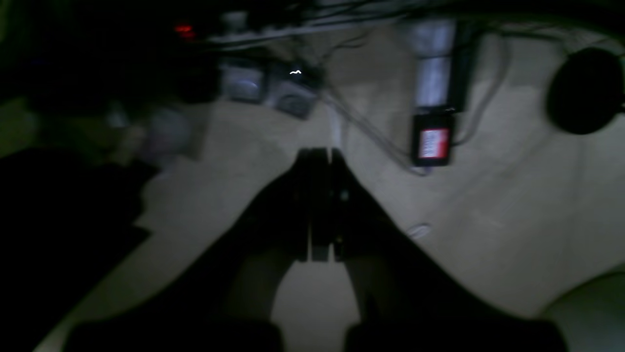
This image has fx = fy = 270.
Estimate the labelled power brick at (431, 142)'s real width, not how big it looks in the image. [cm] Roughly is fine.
About 9 cm, judging by the image.
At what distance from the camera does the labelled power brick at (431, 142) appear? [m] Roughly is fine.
0.65 m.
